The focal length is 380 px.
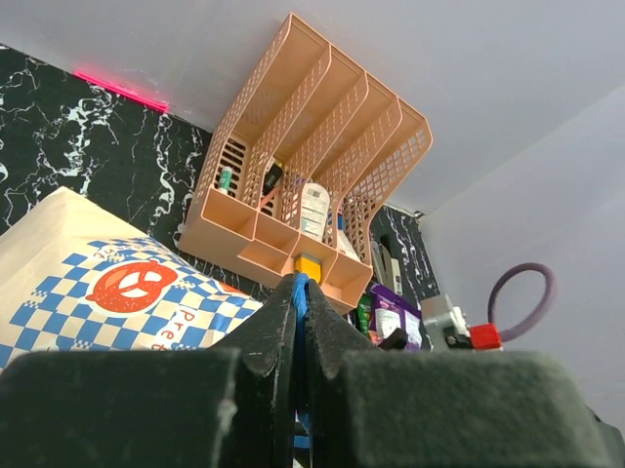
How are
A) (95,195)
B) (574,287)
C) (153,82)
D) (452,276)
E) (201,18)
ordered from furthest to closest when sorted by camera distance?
1. (452,276)
2. (574,287)
3. (153,82)
4. (201,18)
5. (95,195)

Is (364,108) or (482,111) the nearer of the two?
(364,108)

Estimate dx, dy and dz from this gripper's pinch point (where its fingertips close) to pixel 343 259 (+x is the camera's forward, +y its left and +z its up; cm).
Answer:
(52.5, -6.8, -2.2)

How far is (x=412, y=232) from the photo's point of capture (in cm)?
105.0

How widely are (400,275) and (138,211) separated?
1.956ft

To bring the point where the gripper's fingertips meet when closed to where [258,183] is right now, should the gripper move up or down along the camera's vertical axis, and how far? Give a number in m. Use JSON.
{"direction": "up", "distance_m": 0.109}

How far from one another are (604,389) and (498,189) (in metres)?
0.497

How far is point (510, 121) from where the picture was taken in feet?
2.872

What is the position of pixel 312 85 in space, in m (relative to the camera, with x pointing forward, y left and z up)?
(0.628, -0.012, 0.250)

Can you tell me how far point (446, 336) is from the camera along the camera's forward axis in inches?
11.42

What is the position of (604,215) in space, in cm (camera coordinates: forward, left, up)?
(77.1, -61.2, 4.3)

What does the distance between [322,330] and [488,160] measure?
1.023 m

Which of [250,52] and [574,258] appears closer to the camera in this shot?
[250,52]

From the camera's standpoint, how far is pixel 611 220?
75.7cm

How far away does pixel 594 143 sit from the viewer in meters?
0.826

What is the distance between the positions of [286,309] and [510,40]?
0.823 m

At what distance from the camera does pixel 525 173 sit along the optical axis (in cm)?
93.3

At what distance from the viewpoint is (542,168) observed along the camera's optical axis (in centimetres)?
90.3

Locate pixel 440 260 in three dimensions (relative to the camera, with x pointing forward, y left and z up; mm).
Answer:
(1062, -376, -67)

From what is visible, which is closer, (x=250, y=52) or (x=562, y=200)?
(x=250, y=52)

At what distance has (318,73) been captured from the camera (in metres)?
0.627

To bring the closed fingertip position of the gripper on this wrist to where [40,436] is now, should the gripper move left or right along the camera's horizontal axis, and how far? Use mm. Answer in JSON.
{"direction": "left", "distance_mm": 18}

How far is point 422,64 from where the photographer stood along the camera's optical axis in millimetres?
737

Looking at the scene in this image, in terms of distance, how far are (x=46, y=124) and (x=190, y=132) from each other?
24.1 cm

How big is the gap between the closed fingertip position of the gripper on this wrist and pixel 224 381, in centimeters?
11.6

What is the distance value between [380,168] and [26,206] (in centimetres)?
61.7

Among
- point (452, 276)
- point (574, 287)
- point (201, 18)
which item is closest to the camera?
point (201, 18)
